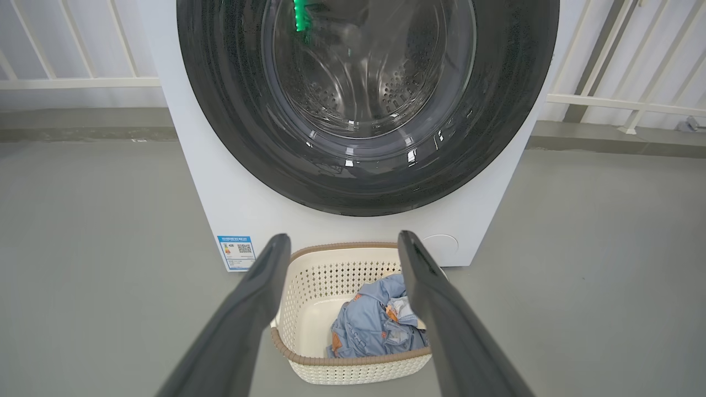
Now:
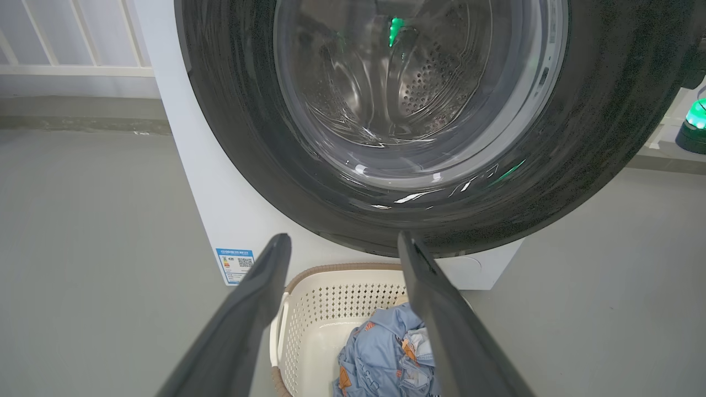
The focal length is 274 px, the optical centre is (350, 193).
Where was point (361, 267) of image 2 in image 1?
[349, 246]
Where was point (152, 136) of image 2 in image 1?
[150, 143]
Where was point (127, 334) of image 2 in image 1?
[139, 318]
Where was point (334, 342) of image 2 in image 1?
[327, 316]
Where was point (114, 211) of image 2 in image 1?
[119, 213]
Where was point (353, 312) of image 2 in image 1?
[344, 289]
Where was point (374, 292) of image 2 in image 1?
[361, 270]
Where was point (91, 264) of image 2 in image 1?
[101, 261]
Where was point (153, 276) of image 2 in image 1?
[160, 268]
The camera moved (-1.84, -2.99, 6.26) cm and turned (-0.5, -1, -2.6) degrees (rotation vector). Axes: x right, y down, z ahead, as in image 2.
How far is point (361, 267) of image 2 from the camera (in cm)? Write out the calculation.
Same point in image 1: (349, 246)
Lens distortion: small
With the camera's turn undone = (349, 246) rotated by (0.5, 1, 2.6) degrees = (351, 244)
Parallax in y = 244 − 267 = -23 px
Pixels from centre = 244 − 193 = 51 px
Depth = (focal length × move down − pixels from centre × move ahead) / parallax = (274 × (-2.99) − 51 × 6.26) / (-23) = (-819.26 − 319.26) / (-23) = -1138.52 / (-23) = 49.5 cm
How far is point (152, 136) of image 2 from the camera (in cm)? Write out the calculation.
Same point in image 1: (150, 143)
Lens distortion: small
With the camera's turn undone = (150, 143) rotated by (0.5, 1, 2.6) degrees = (159, 132)
Parallax in x = 159 − 152 = 7 px, too small to triangulate
Depth ≈ 112.4 cm
